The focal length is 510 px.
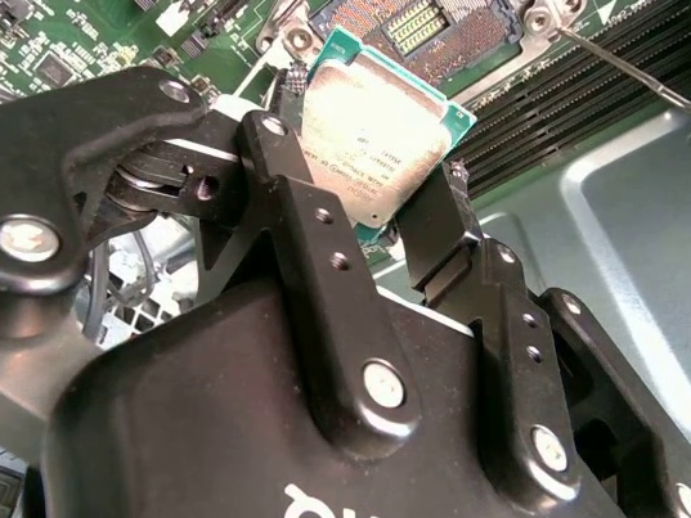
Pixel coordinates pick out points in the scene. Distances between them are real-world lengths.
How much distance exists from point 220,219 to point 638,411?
0.097 meters

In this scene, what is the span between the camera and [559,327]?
11.5 cm

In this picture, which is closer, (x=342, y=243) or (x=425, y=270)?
(x=342, y=243)

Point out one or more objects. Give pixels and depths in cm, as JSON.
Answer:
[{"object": "thin locking lever", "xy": [627, 67], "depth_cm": 15.1}, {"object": "cpu", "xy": [378, 136], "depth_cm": 14.4}]

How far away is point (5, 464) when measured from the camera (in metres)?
0.264

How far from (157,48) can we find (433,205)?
0.121 meters

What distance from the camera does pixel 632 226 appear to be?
0.192 metres

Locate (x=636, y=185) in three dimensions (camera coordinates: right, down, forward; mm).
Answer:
(114, -29, 202)

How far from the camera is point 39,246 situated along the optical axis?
2.38 inches

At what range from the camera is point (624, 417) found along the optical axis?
0.102m

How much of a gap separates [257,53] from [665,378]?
0.174m

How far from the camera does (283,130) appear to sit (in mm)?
121

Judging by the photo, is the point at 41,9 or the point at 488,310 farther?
the point at 41,9

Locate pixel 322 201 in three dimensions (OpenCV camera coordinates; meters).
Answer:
(-0.004, -0.011, 0.096)

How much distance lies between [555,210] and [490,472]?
6.51 inches

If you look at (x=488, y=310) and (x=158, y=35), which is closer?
(x=488, y=310)

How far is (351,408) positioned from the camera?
0.062m

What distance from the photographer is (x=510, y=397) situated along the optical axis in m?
0.079
